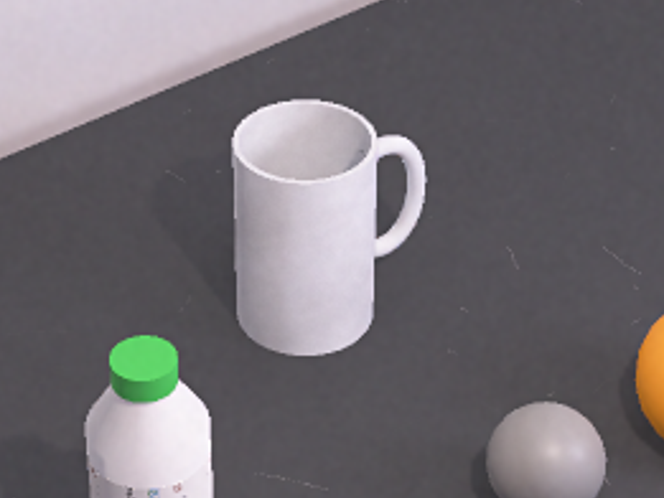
> How far is the mug seen at x=311, y=224 from the ball seen at x=545, y=461 (centimeters)?
17.3 centimeters.
> How far is the bottle seen at x=151, y=478 from pixel x=253, y=372 (centimeters)?
18.8 centimeters.
> How far is pixel x=194, y=323 from pixel x=128, y=3 (centimeters)?
26.9 centimeters.
